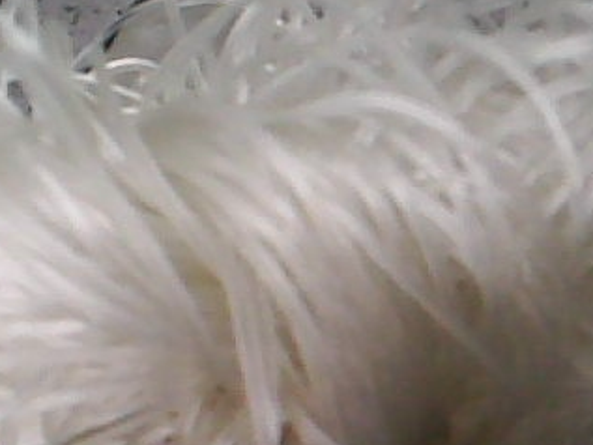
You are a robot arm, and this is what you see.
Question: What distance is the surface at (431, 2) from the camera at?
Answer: Along the camera's viewing axis, the surface at (431, 2) is 137mm out.

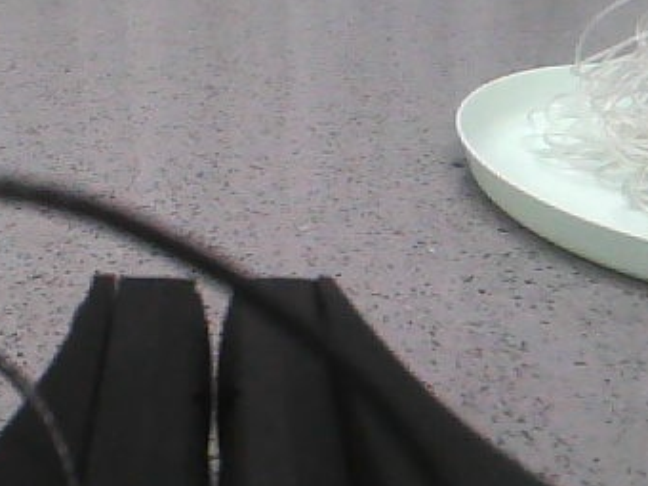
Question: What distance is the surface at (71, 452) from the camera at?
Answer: Along the camera's viewing axis, the surface at (71, 452) is 82mm out.

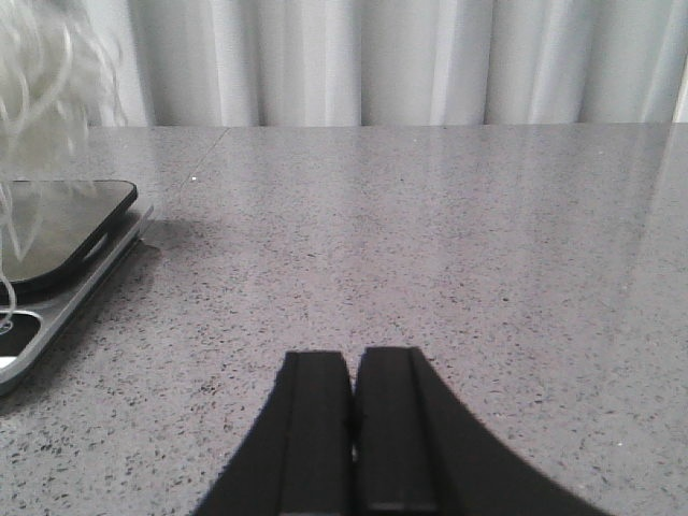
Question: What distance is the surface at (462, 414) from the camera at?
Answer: Along the camera's viewing axis, the surface at (462, 414) is 82mm out.

